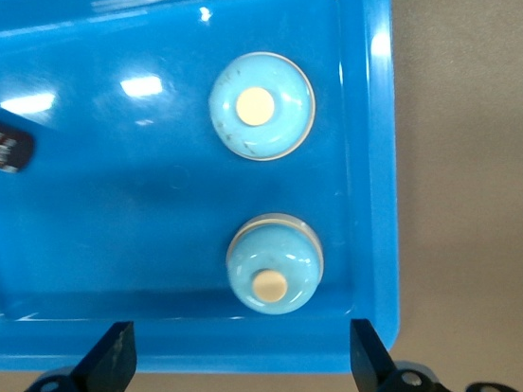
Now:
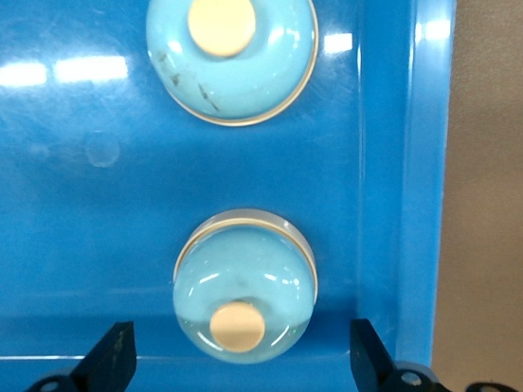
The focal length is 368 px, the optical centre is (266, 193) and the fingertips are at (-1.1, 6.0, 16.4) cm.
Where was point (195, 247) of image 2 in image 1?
[240, 239]
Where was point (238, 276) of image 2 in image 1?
[269, 255]
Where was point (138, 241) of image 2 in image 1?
[202, 237]
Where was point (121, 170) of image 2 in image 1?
[191, 189]
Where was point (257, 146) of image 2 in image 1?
[279, 171]
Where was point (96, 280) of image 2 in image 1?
[174, 264]
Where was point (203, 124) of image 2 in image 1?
[244, 158]
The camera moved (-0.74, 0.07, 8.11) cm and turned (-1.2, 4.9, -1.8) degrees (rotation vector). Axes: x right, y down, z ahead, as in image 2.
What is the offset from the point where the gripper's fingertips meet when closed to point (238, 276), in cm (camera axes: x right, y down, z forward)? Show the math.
Match in image 1: (269, 255)
Lens distortion: small
Without the rotation = (269, 255) rotated by (1.2, -4.9, 1.8) degrees = (236, 247)
Disparity in y = 247 - 276 = -29 px
Pixels from centre = 247 - 193 = 54 px
Depth = (focal length * move down - pixels from centre * move ahead) / disparity = (368 * 0.07 - 54 * 8.11) / (-29) = (25.76 - 437.94) / (-29) = -412.18 / (-29) = 14.2 cm
Right of the camera = (x - centre x) * depth / focal length = (238 - 266) * 14.2 / 368 = -1.1 cm
Down from the camera = (y - centre y) * depth / focal length = (276 - 193) * 14.2 / 368 = 3.2 cm
Offset = (right, down, depth) - fingertips = (-1.1, 3.2, 14.2) - (-1.1, 6.0, 16.4) = (0.0, -2.8, -2.2) cm
Between the fingers? no
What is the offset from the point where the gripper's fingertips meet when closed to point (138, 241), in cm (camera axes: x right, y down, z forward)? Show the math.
Match in image 1: (202, 237)
Lens distortion: small
Without the rotation = (202, 237) rotated by (1.2, -4.9, 1.8) degrees = (168, 227)
Disparity in x = 168 - 138 = 30 px
Pixels from centre = 168 - 266 = -98 px
Depth = (focal length * move right - pixels from centre * move ahead) / disparity = (368 * (-0.74) - (-98) * 8.11) / 30 = (-272.32 - (-794.78)) / 30 = 522.46 / 30 = 17.4 cm
Right of the camera = (x - centre x) * depth / focal length = (138 - 266) * 17.4 / 368 = -6.1 cm
Down from the camera = (y - centre y) * depth / focal length = (241 - 193) * 17.4 / 368 = 2.3 cm
Offset = (right, down, depth) - fingertips = (-6.1, 2.3, 17.4) - (-1.1, 6.0, 16.4) = (-5.0, -3.7, 1.0) cm
Between the fingers? no
